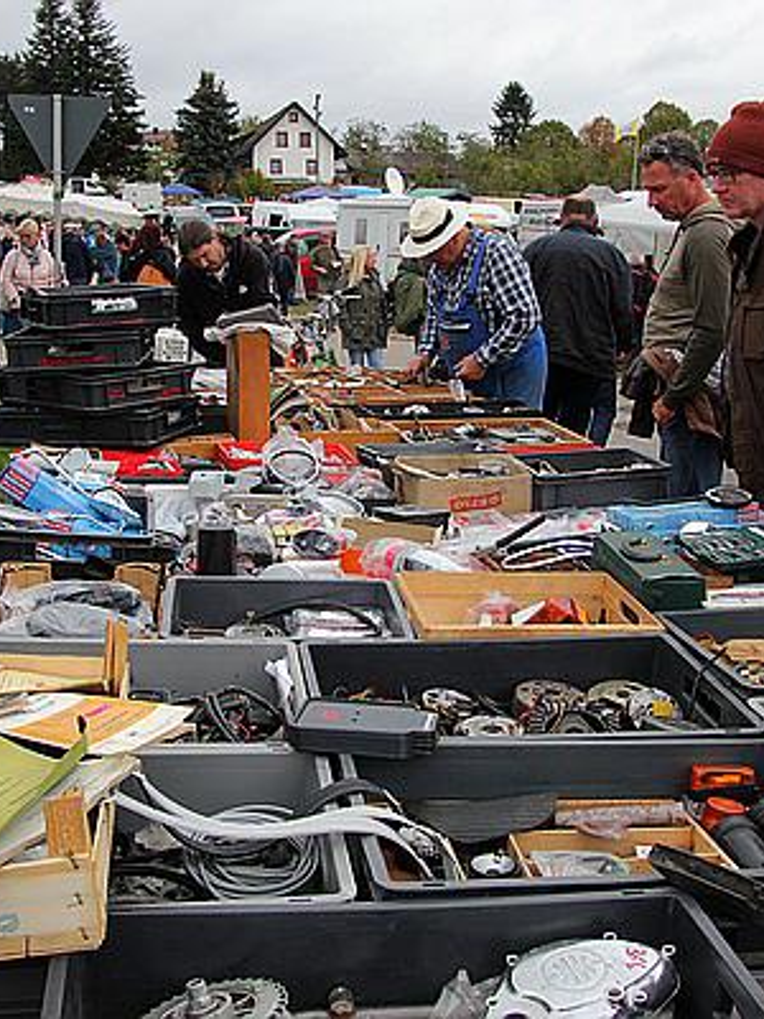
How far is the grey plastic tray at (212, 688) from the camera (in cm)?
292.6
